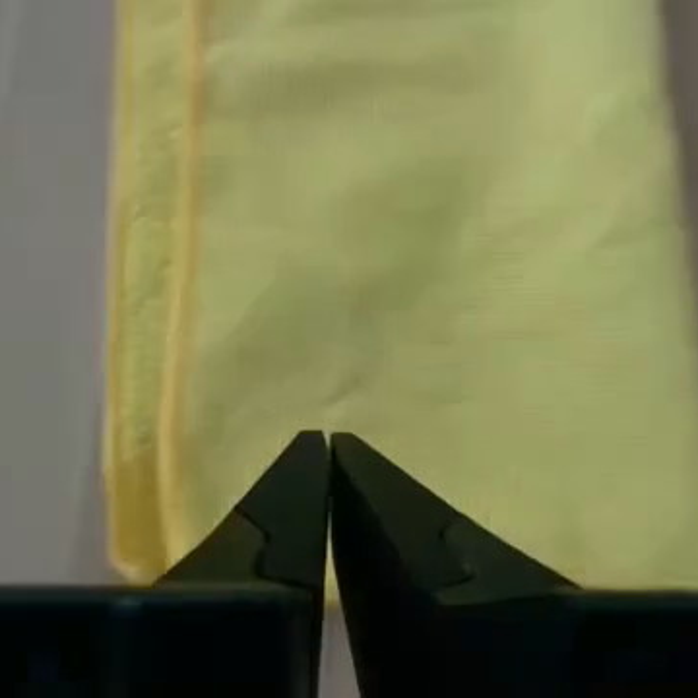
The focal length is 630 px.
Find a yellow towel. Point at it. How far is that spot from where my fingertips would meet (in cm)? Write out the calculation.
Where the fingertips would meet: at (338, 464), depth ≈ 11.0 cm
Yellow towel: at (402, 280), depth ≈ 17.2 cm
Ahead = object depth − fingertip depth = 17.2 − 11.0 = 6.2 cm
Right of the fingertips ≈ 2.3 cm
Down from the fingertips ≈ -4.0 cm
Straight-line distance = √(ahead² + right² + down²) = √(6.2² + 2.3² + (-4.0)²) = 7.7 cm
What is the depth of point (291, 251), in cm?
17.4
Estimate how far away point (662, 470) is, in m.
0.161
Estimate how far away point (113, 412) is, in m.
0.166
